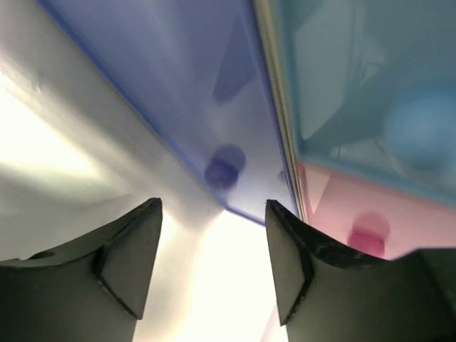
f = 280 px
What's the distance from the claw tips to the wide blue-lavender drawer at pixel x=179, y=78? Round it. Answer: 7cm.
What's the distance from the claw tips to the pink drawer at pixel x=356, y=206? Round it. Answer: 7cm.
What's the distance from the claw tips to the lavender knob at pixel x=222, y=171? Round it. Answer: 2cm.
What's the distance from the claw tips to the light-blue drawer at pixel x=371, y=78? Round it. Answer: 10cm.
